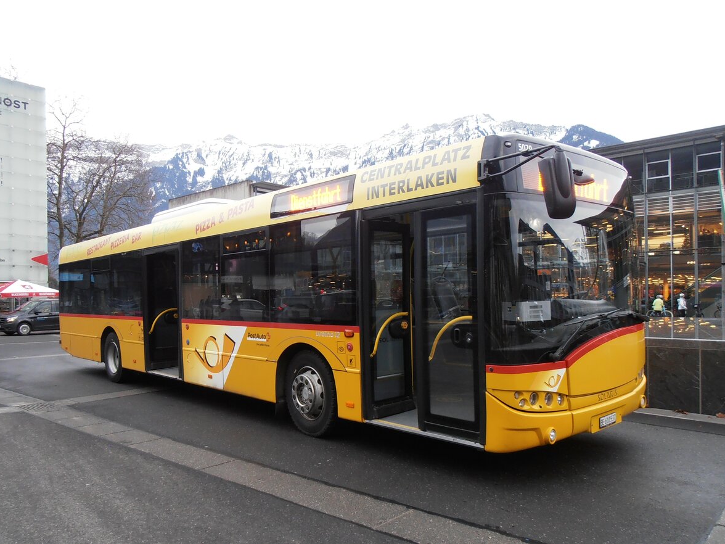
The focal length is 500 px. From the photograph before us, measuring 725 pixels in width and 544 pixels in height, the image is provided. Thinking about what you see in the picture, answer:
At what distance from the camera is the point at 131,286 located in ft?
31.3

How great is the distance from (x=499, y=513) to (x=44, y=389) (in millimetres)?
9505

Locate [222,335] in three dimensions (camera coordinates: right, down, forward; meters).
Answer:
(-2.06, 0.94, 7.43)

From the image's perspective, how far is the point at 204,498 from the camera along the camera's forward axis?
4341mm

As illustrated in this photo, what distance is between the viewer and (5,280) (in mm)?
28310

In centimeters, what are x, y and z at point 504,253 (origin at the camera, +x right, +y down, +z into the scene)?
(120, -15, 425)

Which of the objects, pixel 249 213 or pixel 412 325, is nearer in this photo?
pixel 412 325

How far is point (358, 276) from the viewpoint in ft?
17.9

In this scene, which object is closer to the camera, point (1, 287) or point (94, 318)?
point (94, 318)

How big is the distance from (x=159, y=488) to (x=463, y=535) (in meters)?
2.76

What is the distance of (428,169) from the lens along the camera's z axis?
4.88 metres

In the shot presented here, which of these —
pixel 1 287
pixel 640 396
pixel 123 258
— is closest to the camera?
pixel 640 396

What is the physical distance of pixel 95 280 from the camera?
10732 millimetres

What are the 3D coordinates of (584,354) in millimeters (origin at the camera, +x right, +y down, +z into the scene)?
(1936, 724, 4383)

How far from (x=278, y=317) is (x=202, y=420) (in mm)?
2097

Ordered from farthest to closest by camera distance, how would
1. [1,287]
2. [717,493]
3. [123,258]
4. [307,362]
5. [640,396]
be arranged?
[1,287] > [123,258] > [307,362] > [640,396] > [717,493]

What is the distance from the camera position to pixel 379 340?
215 inches

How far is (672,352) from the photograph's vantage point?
673cm

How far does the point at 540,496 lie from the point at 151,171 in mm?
43016

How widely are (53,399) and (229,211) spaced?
16.1ft

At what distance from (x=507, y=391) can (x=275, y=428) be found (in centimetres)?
355

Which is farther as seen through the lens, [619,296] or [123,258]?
[123,258]

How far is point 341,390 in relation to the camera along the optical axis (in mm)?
5556
